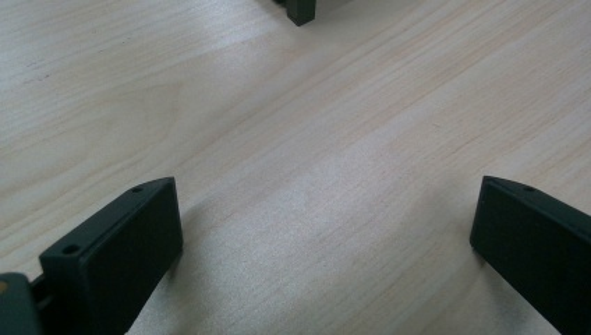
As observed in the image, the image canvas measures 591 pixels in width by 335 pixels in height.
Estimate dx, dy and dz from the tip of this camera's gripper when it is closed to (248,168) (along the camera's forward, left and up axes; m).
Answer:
(0.007, 0.028, 0.007)

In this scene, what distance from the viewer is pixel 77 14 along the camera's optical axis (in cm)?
18.4

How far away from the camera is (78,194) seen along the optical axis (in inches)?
4.45

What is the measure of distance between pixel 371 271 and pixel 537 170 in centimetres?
9.9

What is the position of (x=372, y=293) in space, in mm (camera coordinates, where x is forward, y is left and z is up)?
(94, -24, -39)

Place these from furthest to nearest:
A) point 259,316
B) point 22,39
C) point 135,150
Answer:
point 22,39 > point 135,150 > point 259,316

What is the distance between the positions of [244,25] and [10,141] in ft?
0.420

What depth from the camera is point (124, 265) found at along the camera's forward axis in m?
0.066

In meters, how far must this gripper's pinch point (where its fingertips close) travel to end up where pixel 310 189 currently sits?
0.005

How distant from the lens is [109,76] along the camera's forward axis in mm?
160

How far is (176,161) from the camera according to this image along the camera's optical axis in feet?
0.402

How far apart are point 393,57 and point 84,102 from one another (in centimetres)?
16.0

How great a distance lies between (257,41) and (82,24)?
10.7 centimetres

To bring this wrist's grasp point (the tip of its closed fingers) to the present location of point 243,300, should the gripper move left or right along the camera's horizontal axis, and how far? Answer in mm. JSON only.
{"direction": "left", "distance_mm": 26}

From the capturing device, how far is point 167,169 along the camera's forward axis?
12.0 centimetres

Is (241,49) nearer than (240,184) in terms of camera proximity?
No

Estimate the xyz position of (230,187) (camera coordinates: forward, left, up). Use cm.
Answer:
(11.4, 2.5, -0.8)

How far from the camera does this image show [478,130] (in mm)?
146

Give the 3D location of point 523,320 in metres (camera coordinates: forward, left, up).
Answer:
(0.091, -0.069, -0.046)

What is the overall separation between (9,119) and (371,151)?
0.168m

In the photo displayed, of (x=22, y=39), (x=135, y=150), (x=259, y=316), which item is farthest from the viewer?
(x=22, y=39)

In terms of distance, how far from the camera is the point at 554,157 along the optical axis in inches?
5.57

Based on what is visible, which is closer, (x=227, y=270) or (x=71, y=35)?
(x=227, y=270)

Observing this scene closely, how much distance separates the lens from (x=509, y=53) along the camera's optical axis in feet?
0.549

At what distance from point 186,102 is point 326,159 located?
0.074 meters

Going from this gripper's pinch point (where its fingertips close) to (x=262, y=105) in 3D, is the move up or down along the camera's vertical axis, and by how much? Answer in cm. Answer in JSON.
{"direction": "up", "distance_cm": 3.7}

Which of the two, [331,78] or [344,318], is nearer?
[344,318]
